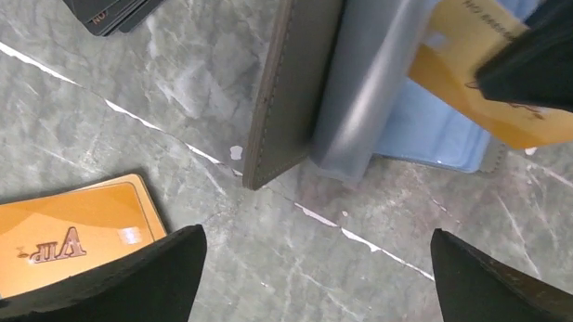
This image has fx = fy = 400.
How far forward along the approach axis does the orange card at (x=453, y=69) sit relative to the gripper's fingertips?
Approximately 4.6 cm.
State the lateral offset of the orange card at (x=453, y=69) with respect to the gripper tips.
Right by 5.0 cm.
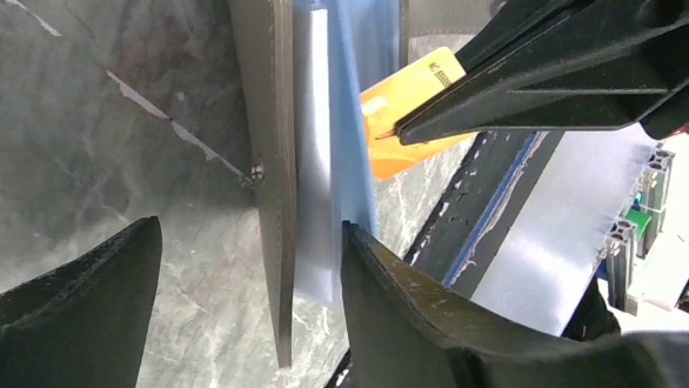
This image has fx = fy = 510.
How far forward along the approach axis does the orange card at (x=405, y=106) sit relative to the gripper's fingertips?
Approximately 4.1 cm.
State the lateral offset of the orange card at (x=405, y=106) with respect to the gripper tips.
Right by 5.0 cm.
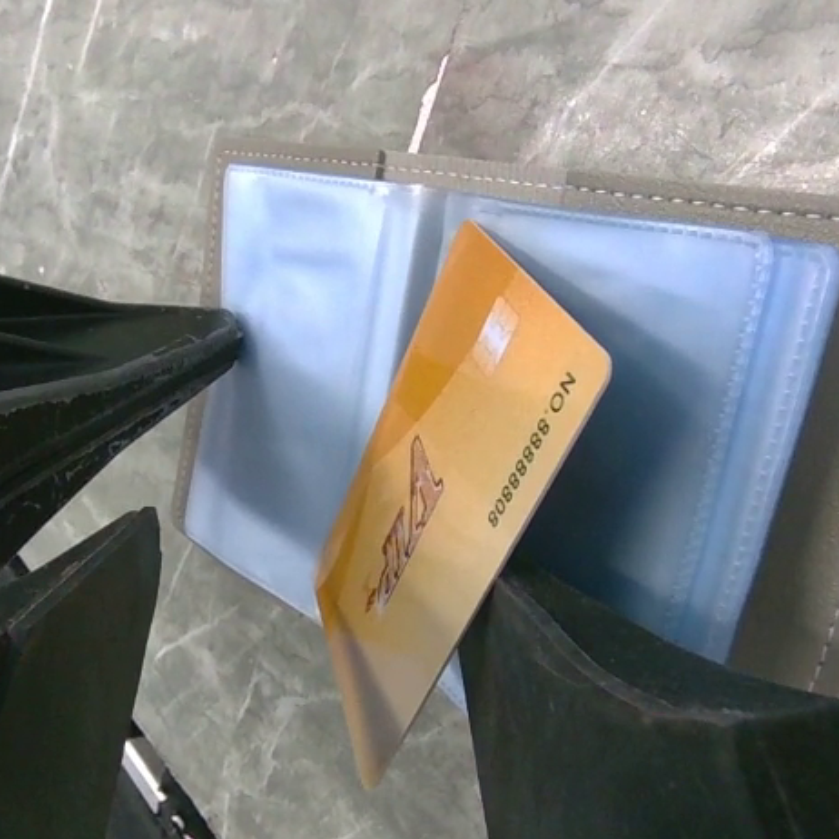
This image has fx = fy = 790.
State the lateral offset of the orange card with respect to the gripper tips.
Right by 2.6 cm.
